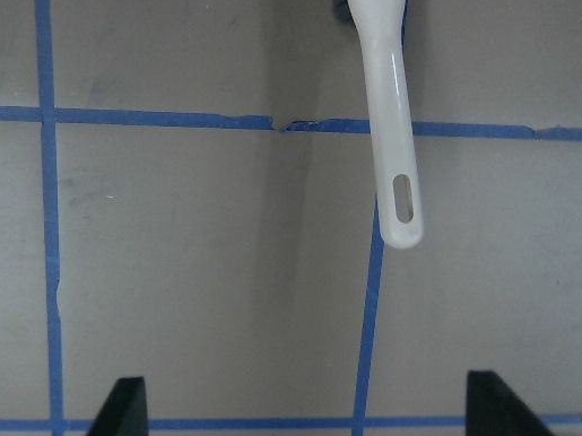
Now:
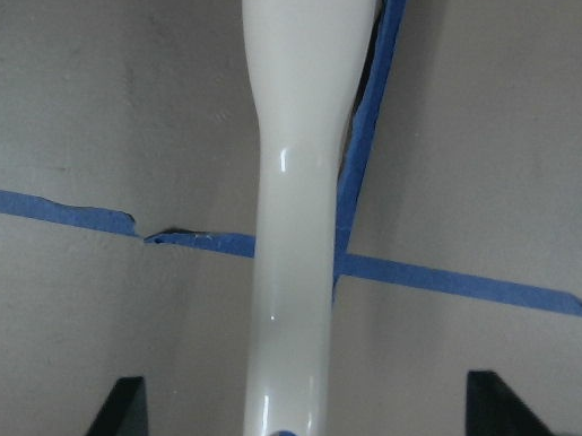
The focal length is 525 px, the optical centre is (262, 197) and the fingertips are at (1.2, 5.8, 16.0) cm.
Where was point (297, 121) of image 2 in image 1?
[380, 26]
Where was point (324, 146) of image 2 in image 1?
[394, 36]
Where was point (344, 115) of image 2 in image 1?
[400, 21]
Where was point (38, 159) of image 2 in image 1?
[214, 91]
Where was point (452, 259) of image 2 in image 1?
[457, 115]
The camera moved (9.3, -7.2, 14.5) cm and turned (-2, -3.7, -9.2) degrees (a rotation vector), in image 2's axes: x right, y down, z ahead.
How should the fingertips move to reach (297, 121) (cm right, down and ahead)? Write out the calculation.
Same point in image 1: (380, 26)
Lens distortion: small
Without the rotation = (380, 26) rotated by (2, 3.7, 9.2) degrees = (446, 27)
Parallax in x = 446 - 297 = 149 px
Pixels from centre = 446 - 262 = 184 px
Depth = (focal length * move right - pixels from centre * move ahead) / parallax = (525 * 9.3 - 184 * 14.5) / 149 = (4882.5 - 2668) / 149 = 2214.5 / 149 = 14.9 cm
Right of the camera = (x - centre x) * depth / focal length = (297 - 262) * 14.9 / 525 = 1.0 cm
Down from the camera = (y - centre y) * depth / focal length = (121 - 197) * 14.9 / 525 = -2.2 cm
From the fingertips = (right, down, depth) - fingertips = (1.0, -2.2, 14.9) - (1.2, 5.8, 16.0) = (-0.2, -8.0, -1.1) cm
Would closing now pinch that exact spot? no
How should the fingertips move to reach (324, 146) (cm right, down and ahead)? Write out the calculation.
Same point in image 1: (394, 36)
Lens distortion: small
Without the rotation = (394, 36) rotated by (2, 3.7, 9.2) degrees = (459, 39)
Parallax in x = 459 - 324 = 135 px
Pixels from centre = 459 - 262 = 197 px
Depth = (focal length * move right - pixels from centre * move ahead) / parallax = (525 * 9.3 - 197 * 14.5) / 135 = (4882.5 - 2856.5) / 135 = 2026 / 135 = 15.0 cm
Right of the camera = (x - centre x) * depth / focal length = (324 - 262) * 15.0 / 525 = 1.8 cm
Down from the camera = (y - centre y) * depth / focal length = (146 - 197) * 15.0 / 525 = -1.5 cm
From the fingertips = (right, down, depth) - fingertips = (1.8, -1.5, 15.0) - (1.2, 5.8, 16.0) = (0.6, -7.3, -1.0) cm
Would closing now pinch that exact spot? no
